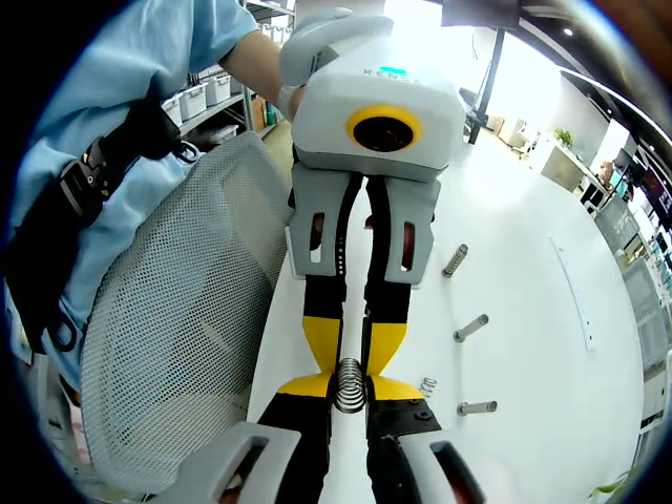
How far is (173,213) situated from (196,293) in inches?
3.69

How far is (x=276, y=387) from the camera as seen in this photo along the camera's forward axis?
0.202 metres

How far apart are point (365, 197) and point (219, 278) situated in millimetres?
270

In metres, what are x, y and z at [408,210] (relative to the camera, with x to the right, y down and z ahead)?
(0.036, -0.031, 0.119)

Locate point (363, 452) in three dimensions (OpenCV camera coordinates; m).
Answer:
(0.019, 0.187, 0.167)

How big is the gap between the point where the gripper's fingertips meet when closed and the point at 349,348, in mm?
111

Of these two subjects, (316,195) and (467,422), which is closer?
(316,195)

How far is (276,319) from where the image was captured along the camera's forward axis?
0.245 m

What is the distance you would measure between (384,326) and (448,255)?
243 mm

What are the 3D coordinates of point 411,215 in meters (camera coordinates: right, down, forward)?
(0.037, -0.028, 0.119)

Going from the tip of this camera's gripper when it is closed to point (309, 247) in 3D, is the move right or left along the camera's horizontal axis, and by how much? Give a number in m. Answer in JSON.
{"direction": "left", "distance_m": 0.023}

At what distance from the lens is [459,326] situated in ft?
0.821

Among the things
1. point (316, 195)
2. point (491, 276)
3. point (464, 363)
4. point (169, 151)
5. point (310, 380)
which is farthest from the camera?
point (491, 276)

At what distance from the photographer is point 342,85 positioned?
0.056 metres

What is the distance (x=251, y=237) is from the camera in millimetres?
291

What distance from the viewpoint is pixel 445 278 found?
0.291 m

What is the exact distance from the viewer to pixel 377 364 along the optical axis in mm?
122

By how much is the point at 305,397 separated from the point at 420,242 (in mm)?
98

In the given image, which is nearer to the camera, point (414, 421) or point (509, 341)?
point (414, 421)

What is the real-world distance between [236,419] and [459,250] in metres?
0.332

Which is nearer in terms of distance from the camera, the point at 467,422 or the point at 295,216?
the point at 295,216

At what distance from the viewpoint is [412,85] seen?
5.3 cm

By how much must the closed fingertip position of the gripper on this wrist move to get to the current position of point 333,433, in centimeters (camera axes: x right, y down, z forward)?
(-1.6, 10.5, 5.3)

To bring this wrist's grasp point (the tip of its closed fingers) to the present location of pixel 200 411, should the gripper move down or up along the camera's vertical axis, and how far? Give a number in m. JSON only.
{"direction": "down", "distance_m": 0.078}

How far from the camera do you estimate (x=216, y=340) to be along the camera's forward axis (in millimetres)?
213

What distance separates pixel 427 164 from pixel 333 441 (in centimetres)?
24.2

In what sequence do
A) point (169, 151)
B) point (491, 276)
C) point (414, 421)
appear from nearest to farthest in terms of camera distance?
point (414, 421) → point (169, 151) → point (491, 276)
